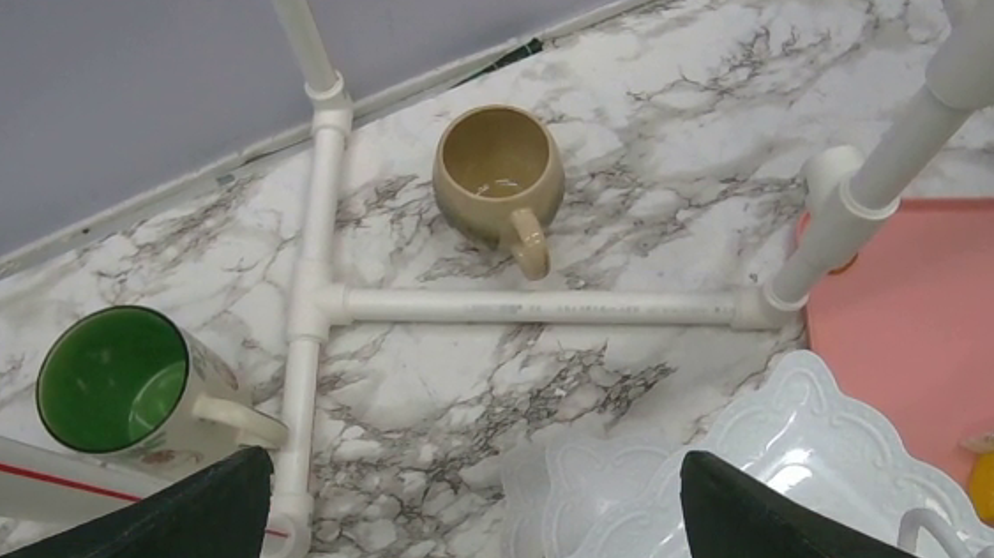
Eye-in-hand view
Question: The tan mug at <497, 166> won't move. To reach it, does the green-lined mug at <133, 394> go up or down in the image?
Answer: up

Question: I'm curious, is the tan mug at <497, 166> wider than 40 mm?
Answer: yes

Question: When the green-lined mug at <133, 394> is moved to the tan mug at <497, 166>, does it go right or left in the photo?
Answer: right

